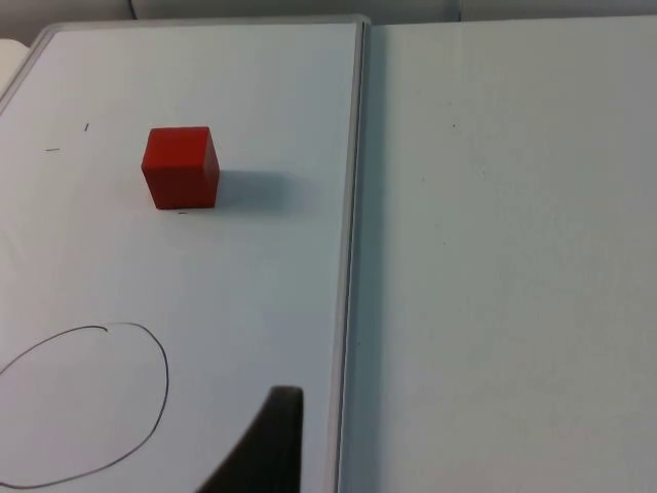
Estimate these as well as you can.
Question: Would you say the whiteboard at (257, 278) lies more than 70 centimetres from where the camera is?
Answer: no

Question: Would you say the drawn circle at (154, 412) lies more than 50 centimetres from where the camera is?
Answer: no

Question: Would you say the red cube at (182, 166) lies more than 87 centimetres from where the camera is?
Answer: no

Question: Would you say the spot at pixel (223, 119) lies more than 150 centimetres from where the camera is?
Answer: no

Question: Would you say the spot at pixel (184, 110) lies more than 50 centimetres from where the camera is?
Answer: yes

